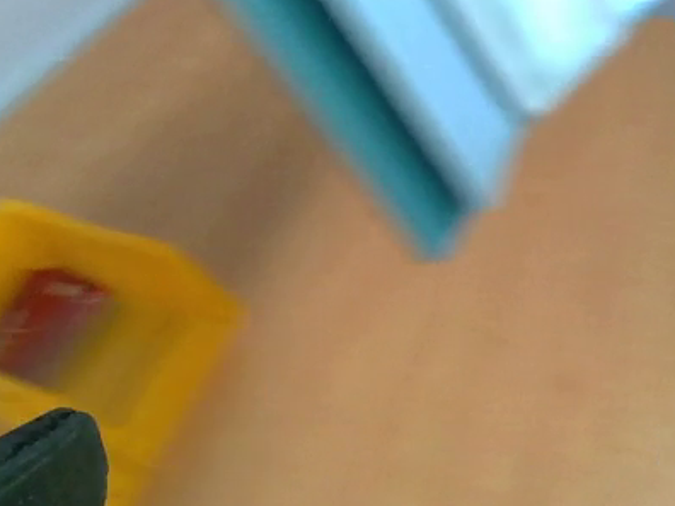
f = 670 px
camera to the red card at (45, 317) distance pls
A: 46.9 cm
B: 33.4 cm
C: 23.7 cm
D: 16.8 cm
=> A: 46.9 cm
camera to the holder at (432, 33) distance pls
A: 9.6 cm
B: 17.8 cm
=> B: 17.8 cm
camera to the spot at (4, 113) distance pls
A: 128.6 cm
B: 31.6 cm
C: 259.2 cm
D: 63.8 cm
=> D: 63.8 cm
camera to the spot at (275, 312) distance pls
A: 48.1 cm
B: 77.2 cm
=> A: 48.1 cm
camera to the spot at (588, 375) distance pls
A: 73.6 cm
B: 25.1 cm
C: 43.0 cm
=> C: 43.0 cm
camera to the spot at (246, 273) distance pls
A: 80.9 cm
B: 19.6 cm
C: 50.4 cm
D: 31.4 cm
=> C: 50.4 cm
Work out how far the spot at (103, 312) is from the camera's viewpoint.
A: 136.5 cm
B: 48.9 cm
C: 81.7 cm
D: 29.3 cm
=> B: 48.9 cm
